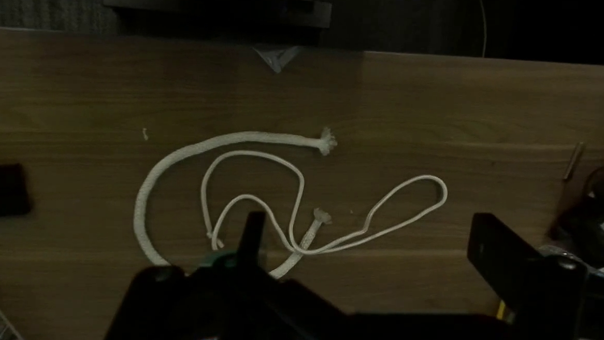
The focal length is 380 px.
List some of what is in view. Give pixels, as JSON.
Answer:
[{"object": "thin rope", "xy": [301, 188]}, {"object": "thick rope", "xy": [142, 207]}]

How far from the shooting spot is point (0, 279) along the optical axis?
0.51 m

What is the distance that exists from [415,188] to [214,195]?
0.29m

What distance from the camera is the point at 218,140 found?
1.633ft

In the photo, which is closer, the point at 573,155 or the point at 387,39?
the point at 573,155

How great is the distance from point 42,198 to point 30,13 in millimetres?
918

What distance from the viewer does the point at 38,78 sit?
0.46 m

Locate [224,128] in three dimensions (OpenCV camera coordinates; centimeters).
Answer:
(-10.4, -5.5, 50.4)

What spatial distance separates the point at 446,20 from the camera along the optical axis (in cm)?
138.5

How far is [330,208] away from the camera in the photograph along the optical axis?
546 mm

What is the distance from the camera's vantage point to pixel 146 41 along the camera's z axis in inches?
18.52

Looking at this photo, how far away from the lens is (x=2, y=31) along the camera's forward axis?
449 mm

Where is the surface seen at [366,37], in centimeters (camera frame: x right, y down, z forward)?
(22.9, -47.2, 135.6)

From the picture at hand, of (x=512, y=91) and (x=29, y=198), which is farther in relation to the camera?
(x=512, y=91)

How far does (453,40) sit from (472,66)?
988 mm

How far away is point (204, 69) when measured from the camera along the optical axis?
1.591 feet

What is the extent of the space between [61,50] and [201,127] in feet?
0.61

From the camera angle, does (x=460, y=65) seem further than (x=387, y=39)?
No
